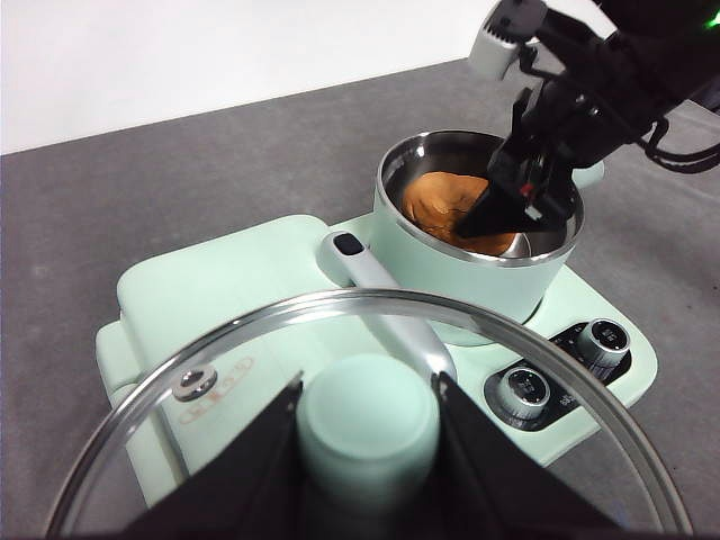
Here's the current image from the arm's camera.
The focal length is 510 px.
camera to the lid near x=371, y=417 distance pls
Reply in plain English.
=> The camera is separated from the lid near x=371, y=417 by 10.2 centimetres.
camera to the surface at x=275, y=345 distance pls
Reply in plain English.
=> The camera is separated from the surface at x=275, y=345 by 33.2 centimetres.
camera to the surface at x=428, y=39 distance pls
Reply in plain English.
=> The camera is separated from the surface at x=428, y=39 by 80.6 centimetres.
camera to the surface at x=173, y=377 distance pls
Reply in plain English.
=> The camera is separated from the surface at x=173, y=377 by 15.8 centimetres.
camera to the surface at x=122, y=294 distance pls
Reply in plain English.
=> The camera is separated from the surface at x=122, y=294 by 35.2 centimetres.
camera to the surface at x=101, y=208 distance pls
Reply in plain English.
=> The camera is separated from the surface at x=101, y=208 by 52.8 centimetres.
